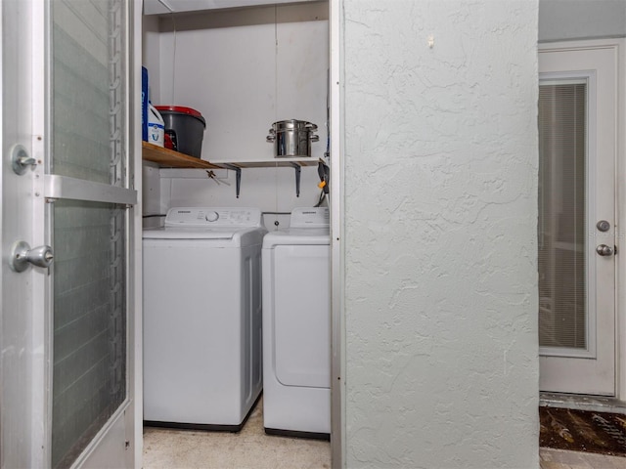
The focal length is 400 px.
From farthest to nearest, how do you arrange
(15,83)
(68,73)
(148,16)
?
1. (148,16)
2. (68,73)
3. (15,83)

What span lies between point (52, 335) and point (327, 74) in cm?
210

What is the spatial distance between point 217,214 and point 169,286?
61 cm

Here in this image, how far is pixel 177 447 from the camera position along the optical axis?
6.13 ft

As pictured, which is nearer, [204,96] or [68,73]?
[68,73]

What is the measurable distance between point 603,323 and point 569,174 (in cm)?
85

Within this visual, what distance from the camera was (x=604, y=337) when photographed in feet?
7.27

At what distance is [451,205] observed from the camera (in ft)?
4.30

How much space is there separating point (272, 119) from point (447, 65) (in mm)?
1498

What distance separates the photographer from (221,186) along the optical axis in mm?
2672

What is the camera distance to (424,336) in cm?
133

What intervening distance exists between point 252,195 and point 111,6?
140 centimetres

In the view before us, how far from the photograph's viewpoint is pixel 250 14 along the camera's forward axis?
2.63 metres

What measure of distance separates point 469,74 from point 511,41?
0.54ft

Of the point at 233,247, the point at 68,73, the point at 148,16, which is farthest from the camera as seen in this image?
the point at 148,16

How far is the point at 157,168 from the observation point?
2.65 meters

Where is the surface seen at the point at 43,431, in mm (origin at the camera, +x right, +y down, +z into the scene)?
(-719, 526, 1062)

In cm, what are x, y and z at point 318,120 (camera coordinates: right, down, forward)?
(3, -73, 256)

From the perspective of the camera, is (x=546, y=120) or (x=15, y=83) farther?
(x=546, y=120)

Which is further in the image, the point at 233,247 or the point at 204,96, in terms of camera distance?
the point at 204,96

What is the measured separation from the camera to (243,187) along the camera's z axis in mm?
2654

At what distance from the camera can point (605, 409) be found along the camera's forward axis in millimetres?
2107

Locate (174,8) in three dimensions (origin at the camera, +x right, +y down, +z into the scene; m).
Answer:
(-0.73, -1.20, 2.11)
